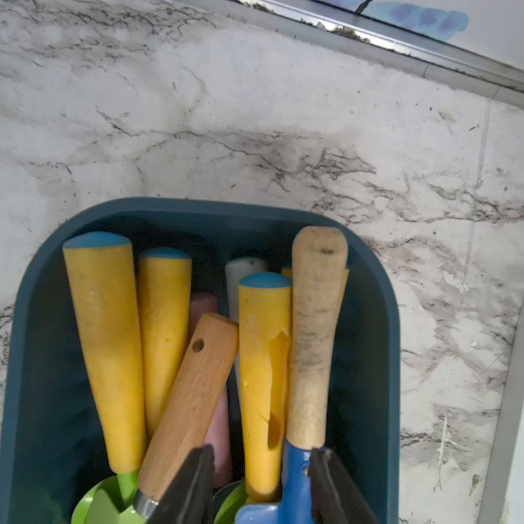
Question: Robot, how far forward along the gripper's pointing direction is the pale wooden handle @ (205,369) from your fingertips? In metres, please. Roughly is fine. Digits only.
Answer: 0.05

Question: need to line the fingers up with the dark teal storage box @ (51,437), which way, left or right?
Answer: left

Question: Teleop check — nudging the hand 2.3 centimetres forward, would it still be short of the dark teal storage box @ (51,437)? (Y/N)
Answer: Y

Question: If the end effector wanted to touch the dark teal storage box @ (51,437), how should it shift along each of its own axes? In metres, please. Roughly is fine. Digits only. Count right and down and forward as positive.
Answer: -0.10, 0.04, 0.04

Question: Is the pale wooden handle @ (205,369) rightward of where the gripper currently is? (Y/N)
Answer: N

